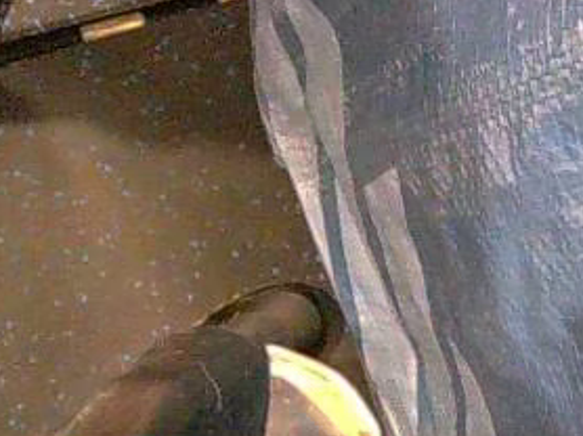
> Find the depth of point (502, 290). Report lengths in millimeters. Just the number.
198
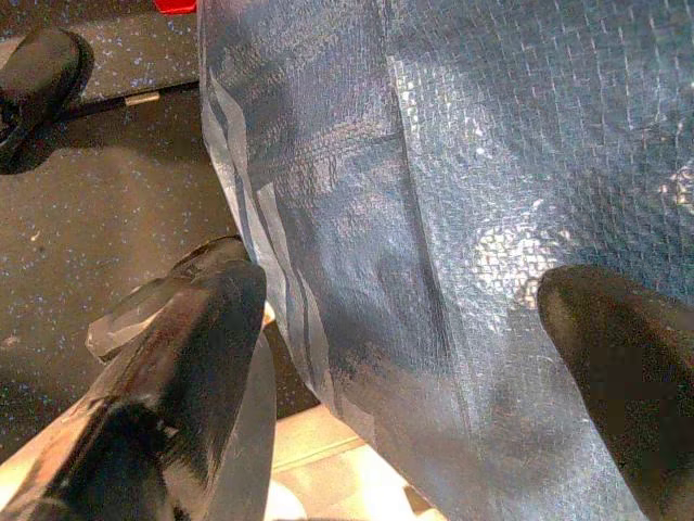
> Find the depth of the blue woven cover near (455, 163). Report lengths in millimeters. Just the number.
112
